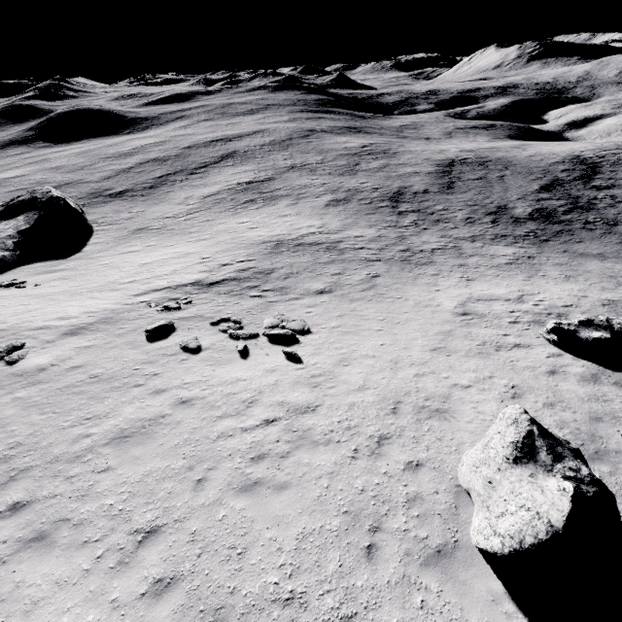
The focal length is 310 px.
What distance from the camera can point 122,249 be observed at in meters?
30.7

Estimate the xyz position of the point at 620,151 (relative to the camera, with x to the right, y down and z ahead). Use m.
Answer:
(48.93, -25.27, 49.16)

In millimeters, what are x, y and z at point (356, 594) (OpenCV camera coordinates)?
(809, 5074, 5570)

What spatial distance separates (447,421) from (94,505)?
9.36 meters

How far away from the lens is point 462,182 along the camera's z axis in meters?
42.5

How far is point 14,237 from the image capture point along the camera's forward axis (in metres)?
30.8

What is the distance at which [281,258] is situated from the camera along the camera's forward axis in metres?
23.9

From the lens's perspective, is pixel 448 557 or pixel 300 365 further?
pixel 300 365

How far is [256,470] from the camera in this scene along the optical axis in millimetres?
7754

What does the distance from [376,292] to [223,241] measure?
53.3ft

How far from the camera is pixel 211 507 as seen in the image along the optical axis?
22.7 ft

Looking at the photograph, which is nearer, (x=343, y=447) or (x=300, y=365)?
(x=343, y=447)

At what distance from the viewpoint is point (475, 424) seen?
30.7ft

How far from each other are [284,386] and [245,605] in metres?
5.97

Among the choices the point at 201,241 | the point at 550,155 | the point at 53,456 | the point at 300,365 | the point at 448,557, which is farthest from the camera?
the point at 550,155

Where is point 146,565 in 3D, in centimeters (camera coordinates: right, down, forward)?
(-315, 486, 595)

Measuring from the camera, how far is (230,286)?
65.7 feet

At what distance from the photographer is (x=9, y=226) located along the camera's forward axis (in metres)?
32.6

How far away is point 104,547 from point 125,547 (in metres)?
0.43

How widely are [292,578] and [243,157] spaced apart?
68.4m

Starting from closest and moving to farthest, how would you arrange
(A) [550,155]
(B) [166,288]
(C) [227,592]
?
(C) [227,592]
(B) [166,288]
(A) [550,155]

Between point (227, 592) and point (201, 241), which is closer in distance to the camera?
point (227, 592)

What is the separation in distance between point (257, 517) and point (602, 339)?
50.7ft
